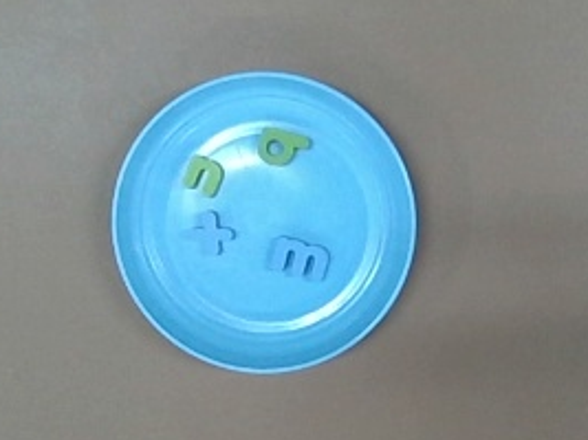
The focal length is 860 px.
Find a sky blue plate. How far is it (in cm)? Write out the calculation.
Position in the image: (311, 326)
Edge pixels: (113, 223), (417, 223)
Apparent size = 417 - 113 = 304 px
True size: about 20.0 cm
Distance = focal length * true size / apparent size = 860 * 20.0 / 304 = 56.6 cm
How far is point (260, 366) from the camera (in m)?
0.578
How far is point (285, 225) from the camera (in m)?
0.584
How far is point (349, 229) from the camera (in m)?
0.586
